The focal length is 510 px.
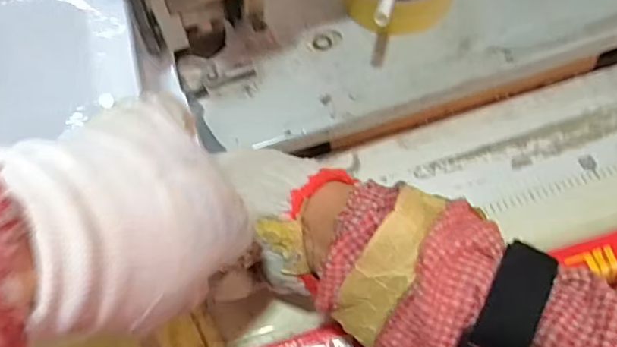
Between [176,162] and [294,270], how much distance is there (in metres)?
0.098

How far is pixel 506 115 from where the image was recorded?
402 mm

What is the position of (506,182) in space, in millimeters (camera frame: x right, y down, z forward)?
(141, 6, 375)

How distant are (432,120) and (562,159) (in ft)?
0.314

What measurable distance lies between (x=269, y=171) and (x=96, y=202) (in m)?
0.122

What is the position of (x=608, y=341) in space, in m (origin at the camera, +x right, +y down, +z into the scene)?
(0.114, 0.064, 0.204)

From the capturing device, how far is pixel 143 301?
0.169 m

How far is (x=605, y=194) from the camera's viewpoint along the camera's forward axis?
1.228 ft

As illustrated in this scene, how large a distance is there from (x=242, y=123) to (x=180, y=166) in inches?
6.07

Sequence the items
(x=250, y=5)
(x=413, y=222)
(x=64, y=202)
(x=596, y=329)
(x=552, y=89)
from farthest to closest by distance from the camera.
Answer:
1. (x=552, y=89)
2. (x=250, y=5)
3. (x=413, y=222)
4. (x=596, y=329)
5. (x=64, y=202)

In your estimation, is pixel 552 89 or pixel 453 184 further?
pixel 552 89

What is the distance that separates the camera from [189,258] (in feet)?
0.585

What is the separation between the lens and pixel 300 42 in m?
0.369

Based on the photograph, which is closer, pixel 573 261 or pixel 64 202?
pixel 64 202

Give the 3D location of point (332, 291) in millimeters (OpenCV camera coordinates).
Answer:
(11, 57, 249)

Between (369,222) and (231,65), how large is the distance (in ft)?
0.576

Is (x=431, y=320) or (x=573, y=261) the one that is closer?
(x=431, y=320)

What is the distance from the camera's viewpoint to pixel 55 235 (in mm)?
135

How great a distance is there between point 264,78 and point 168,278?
211 mm

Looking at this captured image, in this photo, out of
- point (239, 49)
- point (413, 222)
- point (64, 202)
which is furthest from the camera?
point (239, 49)

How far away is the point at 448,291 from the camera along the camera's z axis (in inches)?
9.02

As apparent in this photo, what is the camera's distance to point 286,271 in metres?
0.262

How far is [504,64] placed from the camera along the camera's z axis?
356mm
